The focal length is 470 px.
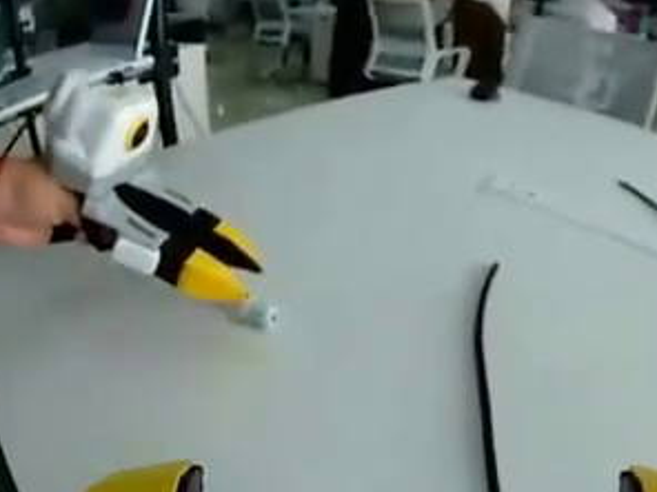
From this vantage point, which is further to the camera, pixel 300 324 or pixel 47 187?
pixel 300 324

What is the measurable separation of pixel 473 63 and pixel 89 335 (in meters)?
2.988

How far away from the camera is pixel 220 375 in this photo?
31.1 cm

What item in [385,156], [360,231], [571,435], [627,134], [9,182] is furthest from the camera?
[627,134]

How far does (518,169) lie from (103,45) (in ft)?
2.409

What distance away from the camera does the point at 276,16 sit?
178.48 inches

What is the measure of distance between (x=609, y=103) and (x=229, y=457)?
113.5cm

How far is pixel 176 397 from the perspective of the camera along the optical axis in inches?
11.52

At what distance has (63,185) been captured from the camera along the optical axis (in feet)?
0.970

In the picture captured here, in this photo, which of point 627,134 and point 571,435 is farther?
point 627,134

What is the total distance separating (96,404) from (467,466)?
9.62 inches

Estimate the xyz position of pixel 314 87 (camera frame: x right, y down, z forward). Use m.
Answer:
(-0.159, -1.464, 4.197)

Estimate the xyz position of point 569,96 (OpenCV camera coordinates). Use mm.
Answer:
(598, -385, 1036)

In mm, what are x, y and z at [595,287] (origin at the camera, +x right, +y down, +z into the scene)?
(243, 38, 381)

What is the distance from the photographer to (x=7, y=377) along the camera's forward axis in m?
0.299

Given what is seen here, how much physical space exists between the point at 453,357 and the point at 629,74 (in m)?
1.022

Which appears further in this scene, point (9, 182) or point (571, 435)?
point (9, 182)

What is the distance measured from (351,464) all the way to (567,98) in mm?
1106

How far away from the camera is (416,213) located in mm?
510

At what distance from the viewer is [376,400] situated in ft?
0.950

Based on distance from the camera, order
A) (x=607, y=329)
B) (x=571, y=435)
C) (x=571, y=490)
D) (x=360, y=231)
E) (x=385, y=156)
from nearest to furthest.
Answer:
(x=571, y=490), (x=571, y=435), (x=607, y=329), (x=360, y=231), (x=385, y=156)

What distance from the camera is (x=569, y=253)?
43.2 centimetres

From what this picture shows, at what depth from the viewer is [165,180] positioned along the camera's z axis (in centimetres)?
60.9
